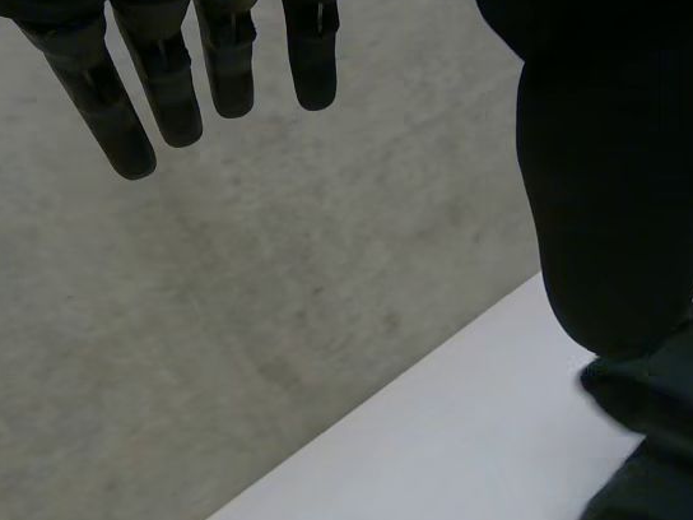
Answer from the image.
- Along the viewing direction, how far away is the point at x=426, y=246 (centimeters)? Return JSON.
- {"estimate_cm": 77.0}
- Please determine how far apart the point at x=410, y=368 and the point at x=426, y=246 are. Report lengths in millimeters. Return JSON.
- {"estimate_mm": 186}
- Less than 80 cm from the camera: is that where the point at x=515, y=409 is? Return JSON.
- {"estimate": true}
